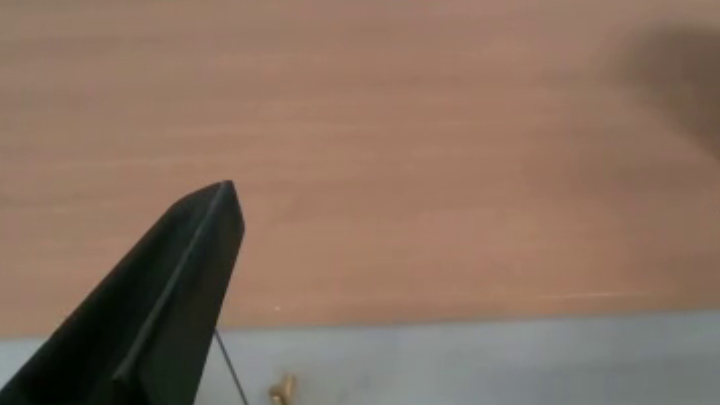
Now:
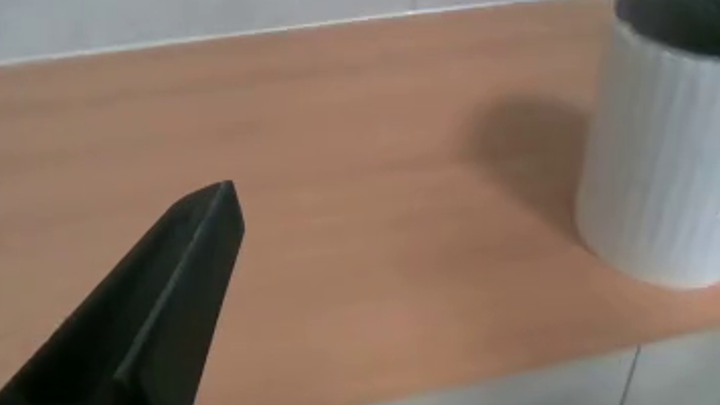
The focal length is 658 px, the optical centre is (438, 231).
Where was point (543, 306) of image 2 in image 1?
[697, 241]
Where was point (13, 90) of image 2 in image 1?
out of view
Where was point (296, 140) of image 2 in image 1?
[431, 46]
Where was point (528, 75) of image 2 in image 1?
[699, 5]
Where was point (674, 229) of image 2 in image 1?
out of view
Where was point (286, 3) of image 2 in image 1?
out of view
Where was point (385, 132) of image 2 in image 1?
[529, 46]
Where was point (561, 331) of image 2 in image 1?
[718, 271]
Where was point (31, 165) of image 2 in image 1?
[163, 45]
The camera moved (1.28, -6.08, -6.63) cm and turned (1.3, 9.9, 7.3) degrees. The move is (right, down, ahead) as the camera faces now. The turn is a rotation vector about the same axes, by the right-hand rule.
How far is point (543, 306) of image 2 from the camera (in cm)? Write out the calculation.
Same point in image 1: (697, 241)
Lens distortion: small
Without the rotation = (697, 241) rotated by (-1.3, -9.9, -7.3) degrees = (573, 231)
Disparity in y = 231 - 306 = -75 px
Pixels from centre = 231 - 231 = 0 px
Depth = (focal length × move down - pixels from centre × move ahead) / disparity = (658 × (-6.08) - 0 × (-6.63)) / (-75) = (-4000.64 - 0) / (-75) = -4000.64 / (-75) = 53.3 cm
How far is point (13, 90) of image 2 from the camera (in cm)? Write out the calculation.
Same point in image 1: out of view, so can't triangulate
Depth by eye ≈ 77.9 cm
